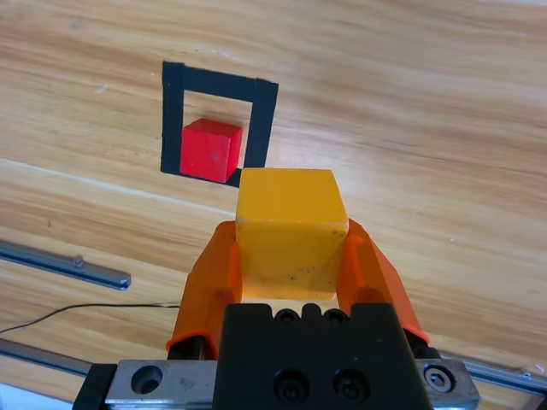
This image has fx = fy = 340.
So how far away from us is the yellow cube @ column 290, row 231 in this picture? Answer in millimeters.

~124 mm

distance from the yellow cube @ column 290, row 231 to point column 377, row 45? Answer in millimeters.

~201 mm

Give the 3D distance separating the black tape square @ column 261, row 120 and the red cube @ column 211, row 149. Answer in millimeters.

~55 mm

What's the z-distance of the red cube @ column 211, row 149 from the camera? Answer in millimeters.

~271 mm

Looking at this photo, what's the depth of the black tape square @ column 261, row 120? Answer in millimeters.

~294 mm

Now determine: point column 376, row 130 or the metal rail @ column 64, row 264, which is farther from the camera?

The metal rail @ column 64, row 264

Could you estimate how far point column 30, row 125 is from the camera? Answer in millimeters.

~334 mm

